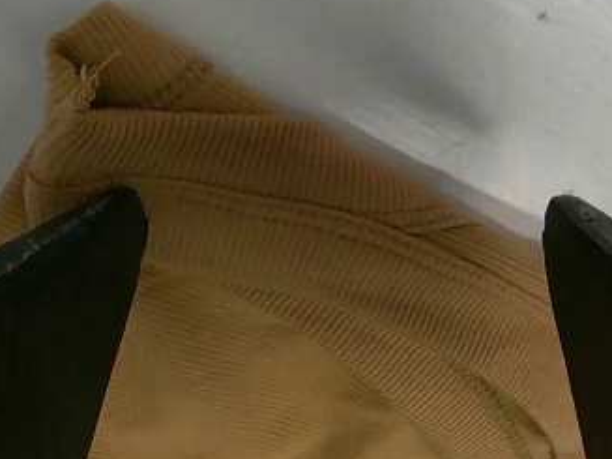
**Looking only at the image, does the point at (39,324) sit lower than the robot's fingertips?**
Yes.

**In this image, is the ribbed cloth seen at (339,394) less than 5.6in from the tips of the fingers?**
Yes.

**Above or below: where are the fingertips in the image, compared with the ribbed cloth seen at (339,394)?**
Above.

